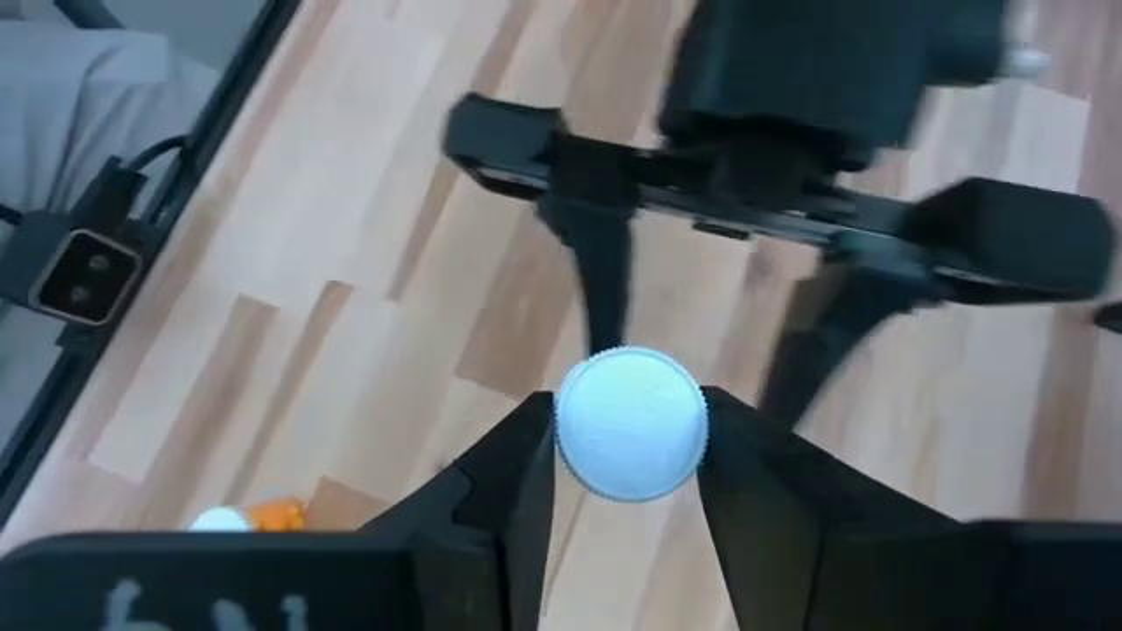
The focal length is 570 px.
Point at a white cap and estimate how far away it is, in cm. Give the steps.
Position in the image: (633, 418)
Endpoints: (632, 347), (632, 500)
Span in the image = 500 - 347 = 153 px
Physical span ≈ 2.4 cm
Distance from the camera = focal length × physical span / span in the image = 570 × 2.4 / 153 = 8.9 cm
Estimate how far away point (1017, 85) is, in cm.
36.0
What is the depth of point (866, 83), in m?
0.11
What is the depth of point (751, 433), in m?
0.08
